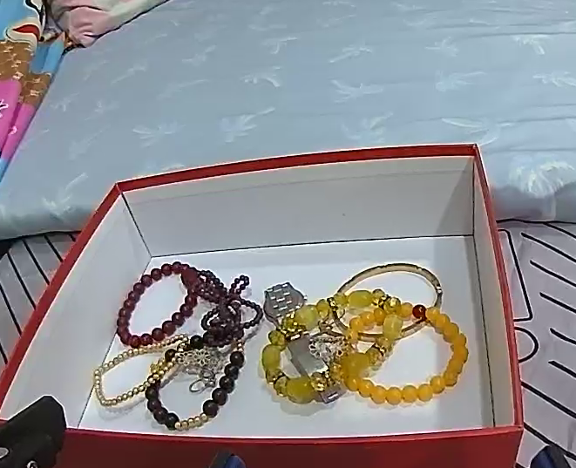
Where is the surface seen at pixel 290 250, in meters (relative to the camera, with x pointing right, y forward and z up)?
(0.002, 0.346, -0.010)

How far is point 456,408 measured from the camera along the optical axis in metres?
0.231

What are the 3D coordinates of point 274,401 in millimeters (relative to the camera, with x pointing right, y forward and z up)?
(-8, 258, -82)

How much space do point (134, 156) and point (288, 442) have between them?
0.317 metres

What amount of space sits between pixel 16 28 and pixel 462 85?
62.4 cm

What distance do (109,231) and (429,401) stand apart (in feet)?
0.719

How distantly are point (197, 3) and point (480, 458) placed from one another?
2.752 feet

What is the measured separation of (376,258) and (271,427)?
0.124m

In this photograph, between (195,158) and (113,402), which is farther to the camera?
(195,158)

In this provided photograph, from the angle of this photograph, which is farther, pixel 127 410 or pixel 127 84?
pixel 127 84

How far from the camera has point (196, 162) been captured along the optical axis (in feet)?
1.303

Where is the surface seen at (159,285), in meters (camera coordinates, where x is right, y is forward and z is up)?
(-0.086, 0.351, -0.032)

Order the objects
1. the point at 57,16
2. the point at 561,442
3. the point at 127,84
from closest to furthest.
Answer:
the point at 561,442
the point at 127,84
the point at 57,16

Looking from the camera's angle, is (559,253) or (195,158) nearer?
(559,253)

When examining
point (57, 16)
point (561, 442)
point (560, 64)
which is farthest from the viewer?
point (57, 16)

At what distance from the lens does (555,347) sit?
0.241 meters

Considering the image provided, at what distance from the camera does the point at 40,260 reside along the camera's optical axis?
0.415 metres

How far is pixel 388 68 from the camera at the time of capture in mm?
462

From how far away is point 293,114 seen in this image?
424mm

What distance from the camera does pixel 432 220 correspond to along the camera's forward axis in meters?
0.320

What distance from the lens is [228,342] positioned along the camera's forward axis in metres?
0.291

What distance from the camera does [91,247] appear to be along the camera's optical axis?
0.313 meters

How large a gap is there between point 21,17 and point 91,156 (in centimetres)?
42.5
